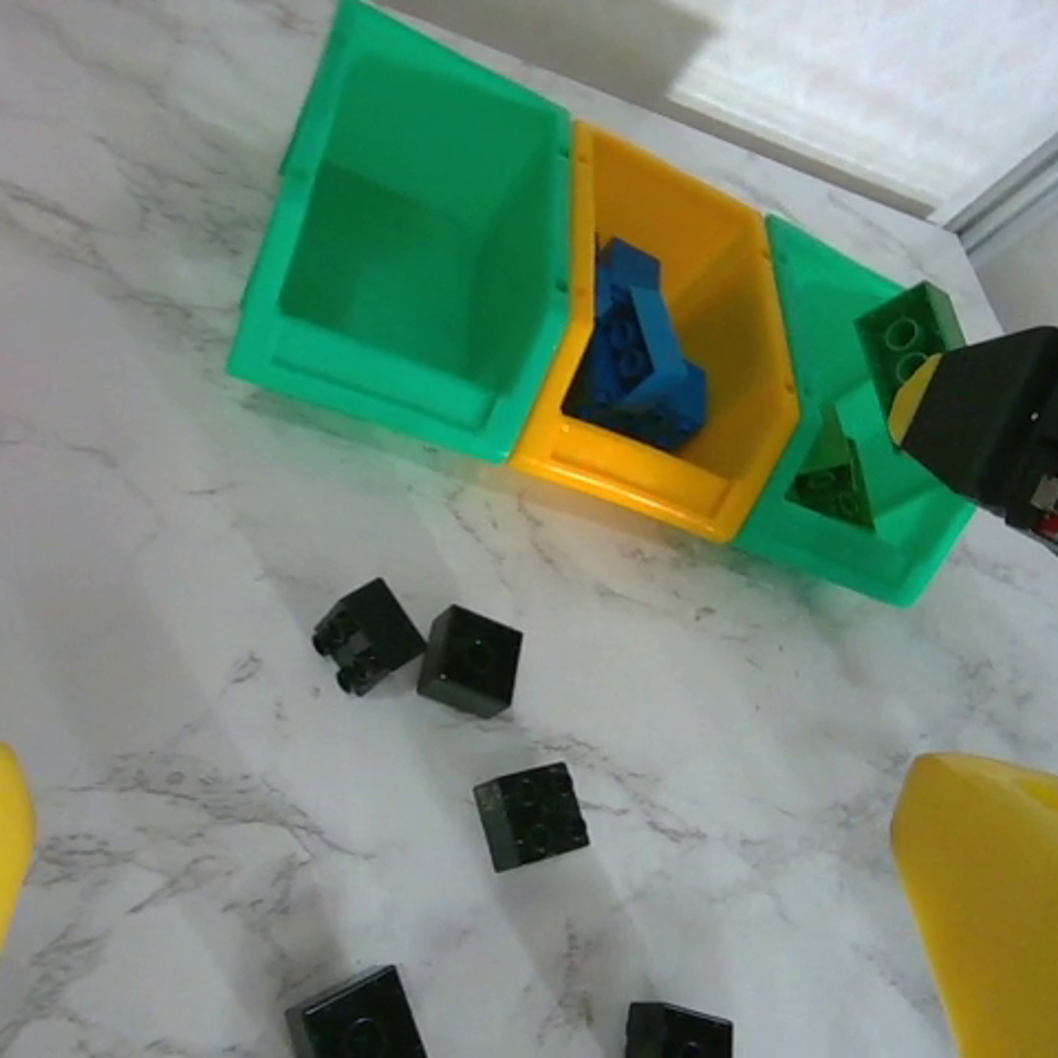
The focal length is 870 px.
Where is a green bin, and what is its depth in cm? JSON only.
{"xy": [404, 307], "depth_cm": 41.8}
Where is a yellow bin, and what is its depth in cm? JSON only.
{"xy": [708, 241], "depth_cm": 46.5}
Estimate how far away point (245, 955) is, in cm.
26.6
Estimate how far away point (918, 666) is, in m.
0.475
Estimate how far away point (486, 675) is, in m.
0.324
